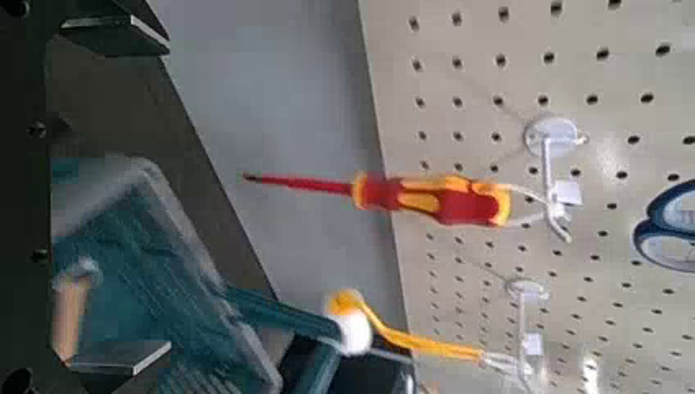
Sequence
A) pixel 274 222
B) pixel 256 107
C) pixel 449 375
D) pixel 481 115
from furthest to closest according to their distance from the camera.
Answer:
pixel 449 375
pixel 274 222
pixel 256 107
pixel 481 115

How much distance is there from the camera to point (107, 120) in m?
0.357

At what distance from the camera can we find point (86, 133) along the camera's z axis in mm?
342

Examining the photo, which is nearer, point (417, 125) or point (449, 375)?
point (417, 125)

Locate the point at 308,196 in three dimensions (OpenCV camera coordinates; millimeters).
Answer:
(-51, -6, 443)

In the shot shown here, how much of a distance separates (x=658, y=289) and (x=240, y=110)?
43.9 cm

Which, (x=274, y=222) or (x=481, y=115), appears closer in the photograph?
(x=481, y=115)

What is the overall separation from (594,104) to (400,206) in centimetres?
14.5

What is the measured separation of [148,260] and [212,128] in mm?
188

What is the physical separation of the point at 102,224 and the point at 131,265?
0.169 ft

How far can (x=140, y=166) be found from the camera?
0.754 ft

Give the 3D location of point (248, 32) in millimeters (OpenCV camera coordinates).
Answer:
(-96, -160, 334)

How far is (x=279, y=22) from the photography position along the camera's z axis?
1.034 ft

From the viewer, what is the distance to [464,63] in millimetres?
250

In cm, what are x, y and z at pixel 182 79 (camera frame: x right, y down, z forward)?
(-19.2, -14.0, 40.7)

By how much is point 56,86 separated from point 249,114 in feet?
0.565

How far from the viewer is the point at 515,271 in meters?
0.353

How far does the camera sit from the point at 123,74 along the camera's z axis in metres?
0.368

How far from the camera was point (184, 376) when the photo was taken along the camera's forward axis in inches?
16.46

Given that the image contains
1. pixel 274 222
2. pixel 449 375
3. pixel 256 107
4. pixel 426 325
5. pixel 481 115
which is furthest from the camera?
pixel 449 375

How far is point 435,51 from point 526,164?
0.114 meters

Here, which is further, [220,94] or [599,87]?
[220,94]

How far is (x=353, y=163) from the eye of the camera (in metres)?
0.382
